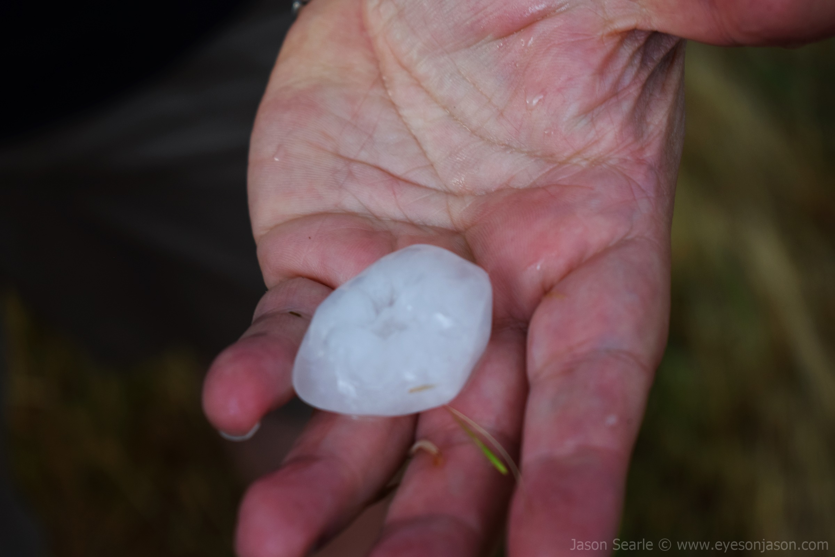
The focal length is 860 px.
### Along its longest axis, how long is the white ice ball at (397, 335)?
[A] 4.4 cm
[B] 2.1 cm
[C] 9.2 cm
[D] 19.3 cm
A

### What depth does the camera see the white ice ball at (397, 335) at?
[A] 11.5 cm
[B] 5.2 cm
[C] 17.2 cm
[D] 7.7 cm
C

